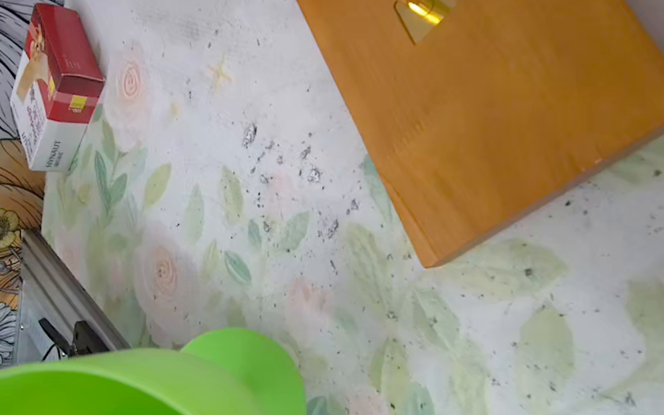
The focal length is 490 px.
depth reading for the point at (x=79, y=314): 54 cm
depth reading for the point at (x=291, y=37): 34 cm
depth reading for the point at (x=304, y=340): 33 cm
